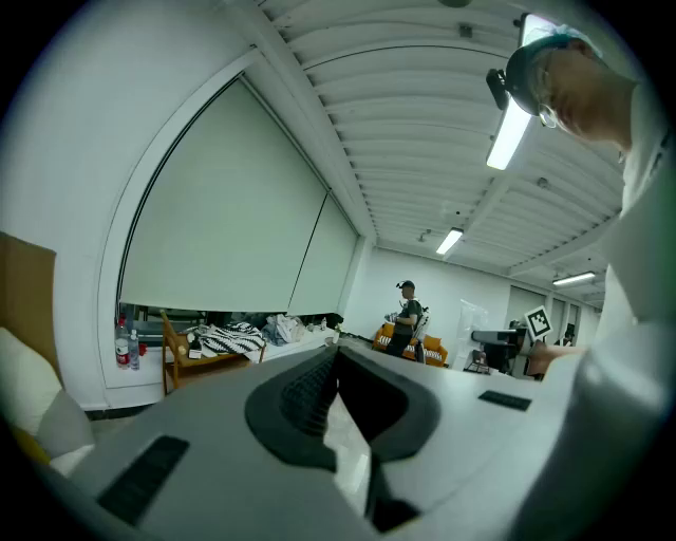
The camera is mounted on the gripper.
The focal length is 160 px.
<question>Tell me the distance from the viewpoint to the surface at (386, 293). In m, please. Return JSON.</question>
<answer>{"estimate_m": 4.20}</answer>
<question>What's the distance from my viewpoint to the surface at (338, 310) in m? Return JSON.</question>
<answer>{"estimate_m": 3.62}</answer>
<question>The surface at (437, 155) — depth in m? Return JSON.</question>
<answer>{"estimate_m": 1.41}</answer>
<question>Length of the straight line joining the surface at (204, 205) and the surface at (399, 299) in m? Return JSON.</question>
<answer>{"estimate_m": 4.29}</answer>
<question>Could you estimate how far the surface at (204, 205) is from the camera in m? Return JSON.</question>
<answer>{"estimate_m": 0.90}</answer>
<question>I want to know how far the surface at (308, 265) is from the camera. In m, please. Return JSON.</question>
<answer>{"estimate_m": 2.28}</answer>
<question>How far is it from the surface at (338, 310) over to the surface at (386, 293) in m? Return JSON.</question>
<answer>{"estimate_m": 1.45}</answer>
